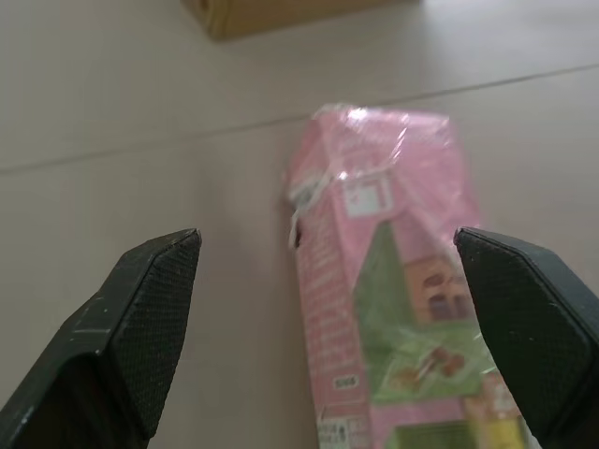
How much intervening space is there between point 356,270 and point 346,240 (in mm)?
12

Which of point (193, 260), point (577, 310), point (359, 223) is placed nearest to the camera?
point (577, 310)

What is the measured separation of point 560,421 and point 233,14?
0.259m

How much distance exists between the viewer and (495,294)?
81mm

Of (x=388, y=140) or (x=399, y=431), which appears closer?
(x=399, y=431)

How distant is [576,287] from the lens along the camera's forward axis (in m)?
0.066

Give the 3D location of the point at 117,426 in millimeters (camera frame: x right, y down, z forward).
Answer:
(-31, 34, 62)

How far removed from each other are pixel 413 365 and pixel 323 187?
2.91 inches

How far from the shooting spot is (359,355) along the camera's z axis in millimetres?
115

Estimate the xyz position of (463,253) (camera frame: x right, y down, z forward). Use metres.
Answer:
(0.043, 0.007, 0.097)

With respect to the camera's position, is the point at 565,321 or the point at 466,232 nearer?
the point at 565,321

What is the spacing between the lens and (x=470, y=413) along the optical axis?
0.353 feet

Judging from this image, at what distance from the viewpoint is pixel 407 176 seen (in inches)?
5.45

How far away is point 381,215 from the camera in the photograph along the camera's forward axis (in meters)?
0.133

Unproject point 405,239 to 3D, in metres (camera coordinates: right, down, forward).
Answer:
(0.036, 0.005, 0.127)

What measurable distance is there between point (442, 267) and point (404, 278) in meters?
0.013

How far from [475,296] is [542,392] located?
28 millimetres

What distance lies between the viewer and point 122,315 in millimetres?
61

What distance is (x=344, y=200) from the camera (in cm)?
13.8

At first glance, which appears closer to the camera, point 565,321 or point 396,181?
point 565,321

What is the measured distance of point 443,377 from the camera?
4.36 inches

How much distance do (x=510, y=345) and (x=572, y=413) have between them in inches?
0.63

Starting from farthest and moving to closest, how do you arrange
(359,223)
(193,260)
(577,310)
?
(359,223) > (193,260) > (577,310)
